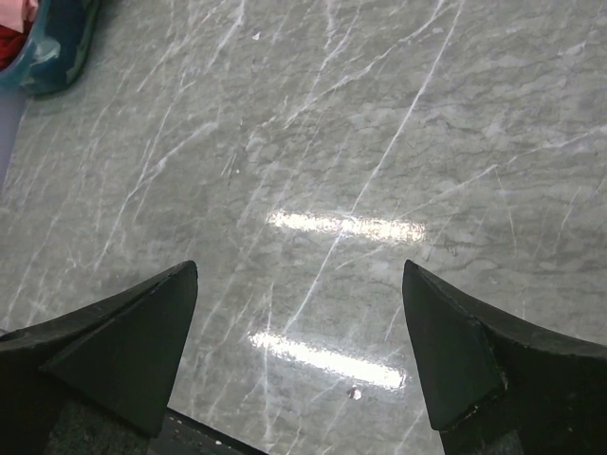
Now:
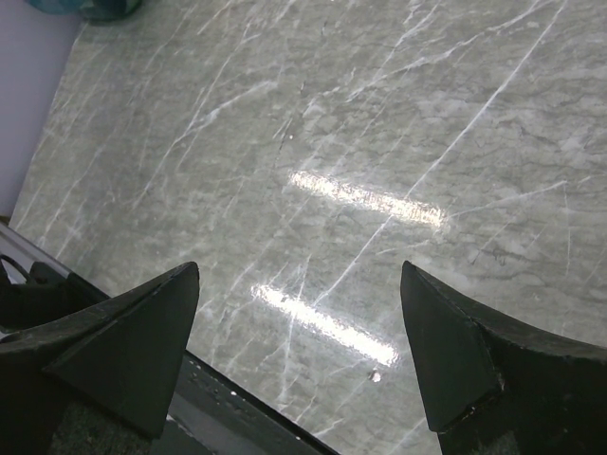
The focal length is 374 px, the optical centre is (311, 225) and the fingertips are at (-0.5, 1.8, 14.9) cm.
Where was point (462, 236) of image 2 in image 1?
[412, 235]
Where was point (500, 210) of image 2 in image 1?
[443, 204]
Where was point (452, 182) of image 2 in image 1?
[394, 185]
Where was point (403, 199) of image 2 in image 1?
[351, 210]
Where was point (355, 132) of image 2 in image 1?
[296, 155]
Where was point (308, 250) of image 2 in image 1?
[270, 278]
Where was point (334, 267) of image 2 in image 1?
[297, 290]
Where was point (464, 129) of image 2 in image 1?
[395, 133]
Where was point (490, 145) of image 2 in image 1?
[422, 144]
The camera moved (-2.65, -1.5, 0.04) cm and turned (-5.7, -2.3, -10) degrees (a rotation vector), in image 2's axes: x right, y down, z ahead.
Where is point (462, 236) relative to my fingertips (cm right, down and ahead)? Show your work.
Match in image 1: (412, 235)
Lens distortion: small
Without the rotation = (412, 235) rotated by (5.7, 2.3, 10) degrees = (428, 217)
Parallax in x = 428 - 462 = -34 px
Pixels from centre = 428 - 311 = 117 px
Depth = (focal length * move right - pixels from centre * move ahead) / parallax = (374 * (-2.65) - 117 * 0.04) / (-34) = (-991.1 - 4.68) / (-34) = -995.78 / (-34) = 29.3 cm
Right of the camera = (x - centre x) * depth / focal length = (462 - 311) * 29.3 / 374 = 11.8 cm
Down from the camera = (y - centre y) * depth / focal length = (236 - 225) * 29.3 / 374 = 0.9 cm
From the fingertips = (right, down, depth) - fingertips = (11.8, 0.9, 29.3) - (-0.5, 1.8, 14.9) = (12.3, -0.9, 14.4) cm
Is that point where the fingertips would close? no
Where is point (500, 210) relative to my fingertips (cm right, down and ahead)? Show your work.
Match in image 1: (443, 204)
Lens distortion: small
Without the rotation = (443, 204) rotated by (5.7, 2.3, 10) degrees = (466, 191)
Parallax in x = 466 - 500 = -34 px
Pixels from centre = 466 - 311 = 155 px
Depth = (focal length * move right - pixels from centre * move ahead) / parallax = (374 * (-2.65) - 155 * 0.04) / (-34) = (-991.1 - 6.2) / (-34) = -997.3 / (-34) = 29.3 cm
Right of the camera = (x - centre x) * depth / focal length = (500 - 311) * 29.3 / 374 = 14.8 cm
Down from the camera = (y - centre y) * depth / focal length = (210 - 225) * 29.3 / 374 = -1.2 cm
From the fingertips = (right, down, depth) - fingertips = (14.8, -1.2, 29.3) - (-0.5, 1.8, 14.9) = (15.3, -3.0, 14.4) cm
Is that point where the fingertips would close? no
